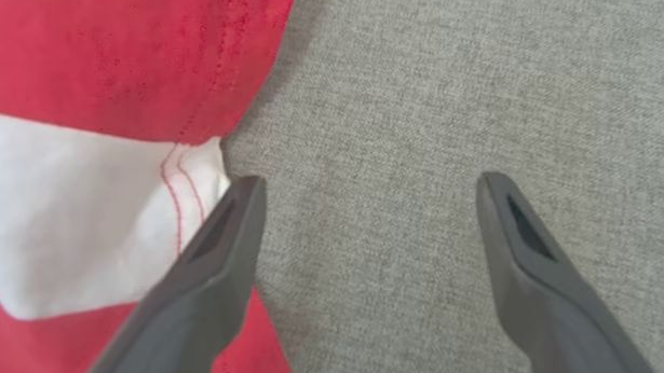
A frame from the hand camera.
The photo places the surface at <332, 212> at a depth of 5.6 inches.
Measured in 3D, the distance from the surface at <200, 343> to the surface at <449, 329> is 2.7 inches.
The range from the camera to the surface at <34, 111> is 4.5 inches.
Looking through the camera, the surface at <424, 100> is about 5.8 inches away.
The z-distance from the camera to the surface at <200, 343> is 3.2 inches.
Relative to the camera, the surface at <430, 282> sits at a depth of 5.2 inches.
